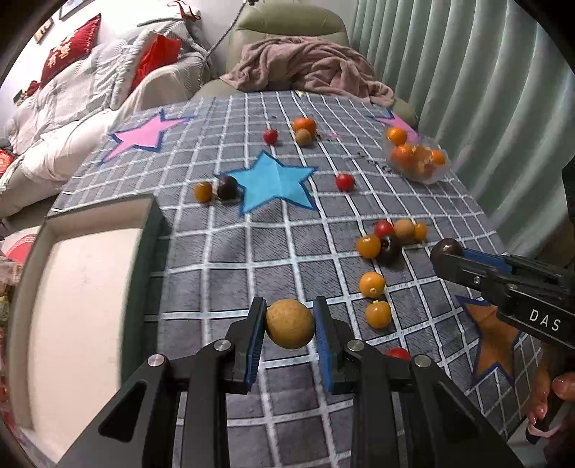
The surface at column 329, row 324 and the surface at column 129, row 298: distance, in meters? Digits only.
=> 0.140
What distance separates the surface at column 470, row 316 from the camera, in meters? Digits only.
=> 0.173
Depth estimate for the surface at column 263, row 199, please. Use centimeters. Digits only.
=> 24.0
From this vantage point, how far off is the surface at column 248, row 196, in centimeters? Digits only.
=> 24.2
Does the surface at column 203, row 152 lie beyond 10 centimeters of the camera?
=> Yes
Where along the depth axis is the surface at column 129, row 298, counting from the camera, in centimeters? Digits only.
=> 12.9
